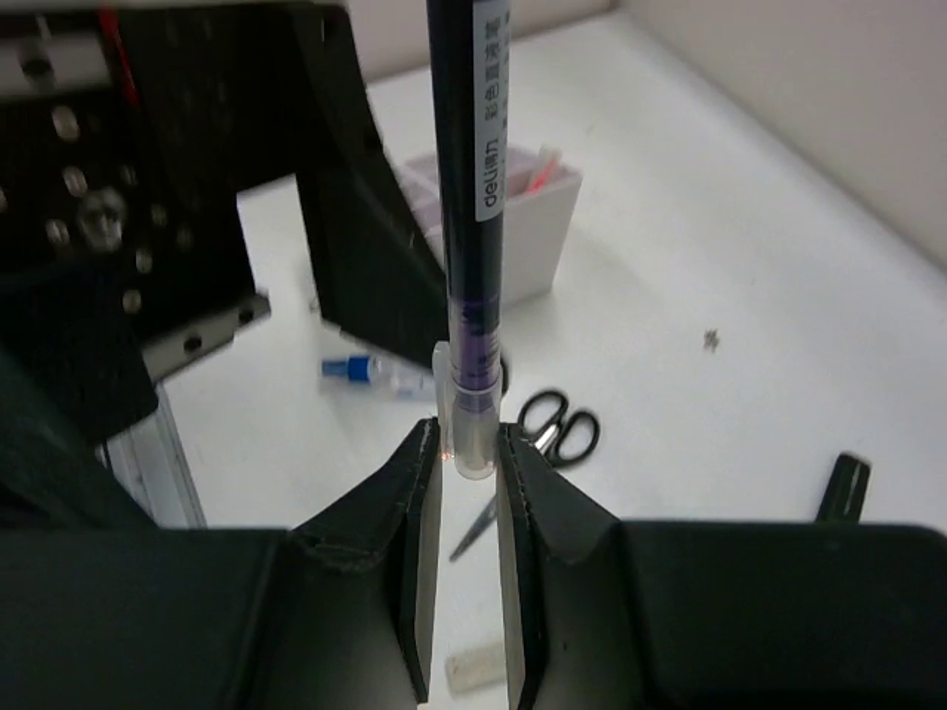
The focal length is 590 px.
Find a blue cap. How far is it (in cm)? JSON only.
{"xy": [352, 369], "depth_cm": 46.2}
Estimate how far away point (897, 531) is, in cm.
3.4
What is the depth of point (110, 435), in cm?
14.9
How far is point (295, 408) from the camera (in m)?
0.463
